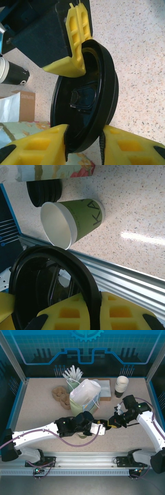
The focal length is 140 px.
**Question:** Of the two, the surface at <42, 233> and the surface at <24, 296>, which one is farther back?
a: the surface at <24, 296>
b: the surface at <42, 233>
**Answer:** b

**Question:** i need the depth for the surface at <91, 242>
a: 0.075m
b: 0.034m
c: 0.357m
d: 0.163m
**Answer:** c

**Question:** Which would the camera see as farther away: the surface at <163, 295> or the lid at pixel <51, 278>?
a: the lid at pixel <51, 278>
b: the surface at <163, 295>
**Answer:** b

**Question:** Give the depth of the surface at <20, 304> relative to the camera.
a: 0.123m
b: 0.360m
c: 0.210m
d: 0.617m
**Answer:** a

